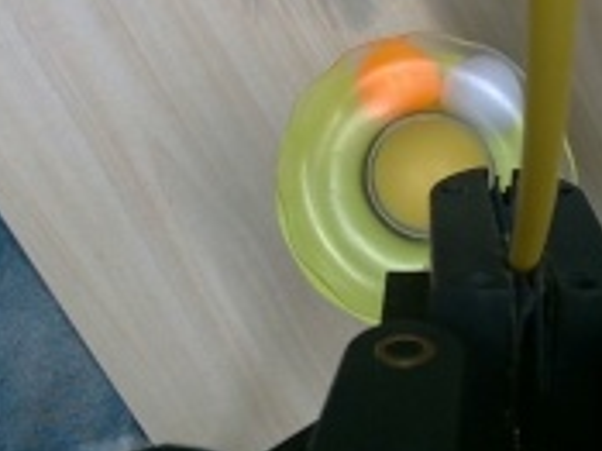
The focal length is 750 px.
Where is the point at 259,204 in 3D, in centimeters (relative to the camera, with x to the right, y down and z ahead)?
(-1.5, -0.8, 30.5)

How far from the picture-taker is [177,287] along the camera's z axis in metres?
0.313

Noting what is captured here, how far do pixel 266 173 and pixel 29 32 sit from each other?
0.104 meters

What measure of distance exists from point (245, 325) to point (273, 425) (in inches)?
1.71

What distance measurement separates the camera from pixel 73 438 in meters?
0.363

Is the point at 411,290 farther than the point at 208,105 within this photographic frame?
No

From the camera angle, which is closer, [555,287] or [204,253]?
[555,287]

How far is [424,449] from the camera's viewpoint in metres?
0.061

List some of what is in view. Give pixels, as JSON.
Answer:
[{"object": "yellow wand", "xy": [552, 15]}]

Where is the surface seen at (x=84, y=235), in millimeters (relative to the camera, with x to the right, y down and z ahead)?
(-82, 4, 312)

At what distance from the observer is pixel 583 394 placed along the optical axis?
0.260 feet

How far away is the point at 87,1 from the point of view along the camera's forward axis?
299 mm

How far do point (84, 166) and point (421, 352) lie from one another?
0.253 meters

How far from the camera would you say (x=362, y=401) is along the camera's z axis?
68mm

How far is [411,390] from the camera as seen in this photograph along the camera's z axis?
0.069 meters

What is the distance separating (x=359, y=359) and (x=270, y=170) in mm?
231

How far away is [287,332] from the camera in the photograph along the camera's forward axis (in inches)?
12.27

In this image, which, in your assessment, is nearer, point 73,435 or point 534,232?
point 534,232
